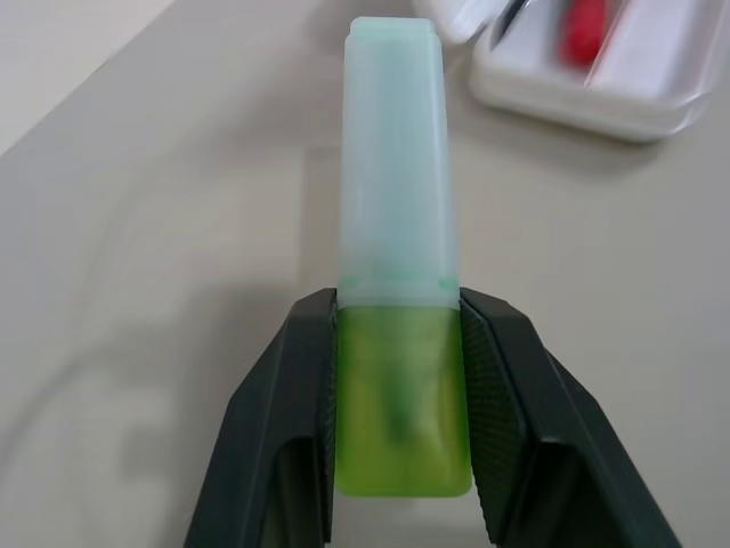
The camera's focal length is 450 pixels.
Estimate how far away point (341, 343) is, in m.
0.09
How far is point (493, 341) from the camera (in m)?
0.07
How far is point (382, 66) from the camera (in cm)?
12.0
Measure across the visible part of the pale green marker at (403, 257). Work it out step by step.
Actual span ≈ 2.5 cm
Opposite edges: (340, 257), (455, 257)
Apparent span = 455 − 340 = 115 px
